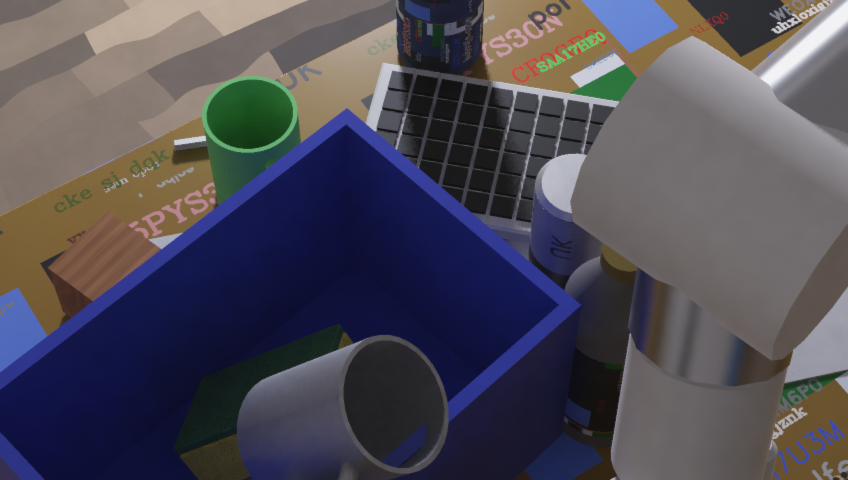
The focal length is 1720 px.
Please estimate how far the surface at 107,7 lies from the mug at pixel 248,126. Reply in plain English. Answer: The real-world distance between the surface at 107,7 and the mug at pixel 248,126 is approximately 1.01 m.
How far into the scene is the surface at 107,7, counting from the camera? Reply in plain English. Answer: The camera sees the surface at 107,7 at a depth of 2.18 m.
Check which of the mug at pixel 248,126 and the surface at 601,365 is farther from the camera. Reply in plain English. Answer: From the camera's viewpoint, the farther of the mug at pixel 248,126 and the surface at 601,365 is the mug at pixel 248,126.
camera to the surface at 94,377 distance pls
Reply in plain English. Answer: The scene depth at the surface at 94,377 is 1.04 m.
